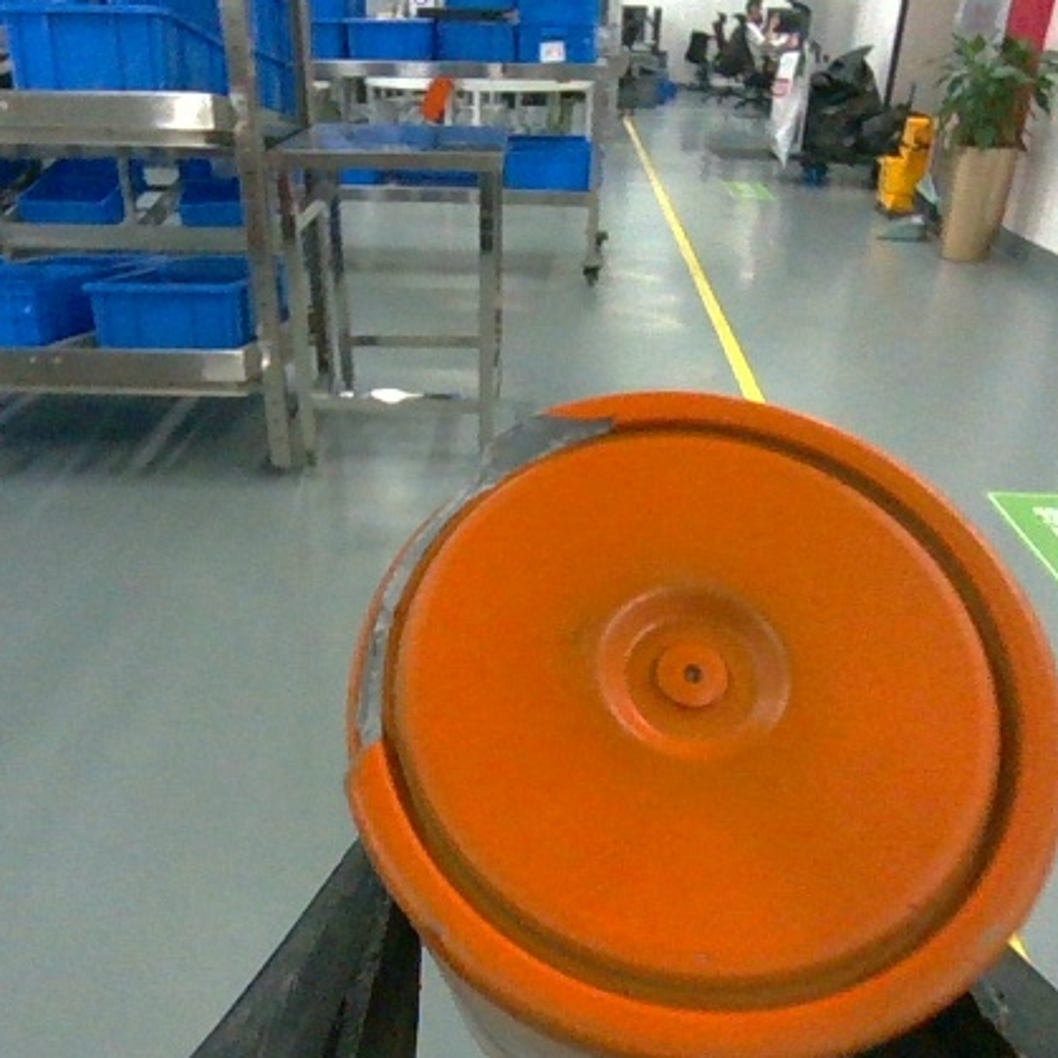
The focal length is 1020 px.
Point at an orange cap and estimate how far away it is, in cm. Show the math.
Location: (710, 786)
Endpoints: (482, 491), (938, 1007)
Span in the image = √((938 − 482)² + (1007 − 491)²) = 689 px
Actual span ≈ 4.3 cm
Distance from the camera = focal length × actual span / span in the image = 1020 × 4.3 / 689 = 6.4 cm
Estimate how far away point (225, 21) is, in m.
2.02
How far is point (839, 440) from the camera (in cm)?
6.9
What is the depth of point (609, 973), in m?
0.06
